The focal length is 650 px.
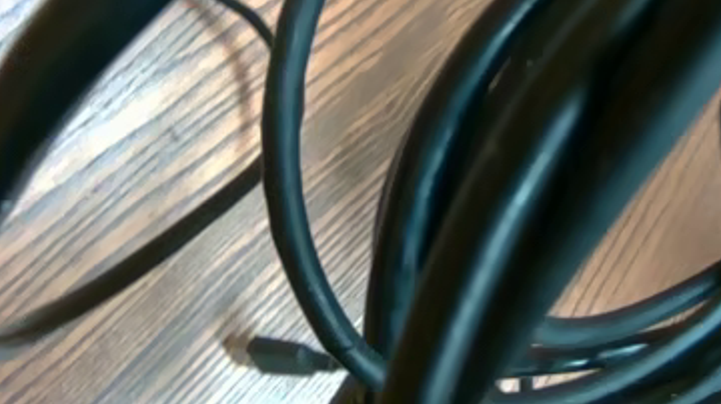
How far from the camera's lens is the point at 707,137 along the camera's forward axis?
1.287 ft

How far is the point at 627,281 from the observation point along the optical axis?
14.12 inches

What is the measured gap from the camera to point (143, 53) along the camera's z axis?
0.829 ft

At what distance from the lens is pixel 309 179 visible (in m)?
0.279

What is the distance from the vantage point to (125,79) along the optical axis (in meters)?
0.250

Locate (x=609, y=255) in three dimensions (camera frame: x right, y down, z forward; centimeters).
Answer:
(13.9, 3.0, 35.4)

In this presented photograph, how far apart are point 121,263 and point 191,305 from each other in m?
0.030

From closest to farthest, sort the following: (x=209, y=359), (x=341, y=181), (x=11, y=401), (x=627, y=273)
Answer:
(x=11, y=401) → (x=209, y=359) → (x=341, y=181) → (x=627, y=273)

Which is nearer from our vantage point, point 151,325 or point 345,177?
point 151,325

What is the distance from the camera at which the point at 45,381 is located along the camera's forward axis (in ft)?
0.779

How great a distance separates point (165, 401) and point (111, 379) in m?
0.022

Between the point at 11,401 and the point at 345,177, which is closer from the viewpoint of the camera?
the point at 11,401

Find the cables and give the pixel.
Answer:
[577,117]

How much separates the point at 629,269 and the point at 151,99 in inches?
10.51

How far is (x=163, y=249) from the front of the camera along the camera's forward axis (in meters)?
0.255

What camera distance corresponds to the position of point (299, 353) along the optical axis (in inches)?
10.47

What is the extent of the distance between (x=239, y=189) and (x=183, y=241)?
0.097 feet

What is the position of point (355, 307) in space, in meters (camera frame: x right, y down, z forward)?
(-0.002, 0.045, 0.287)
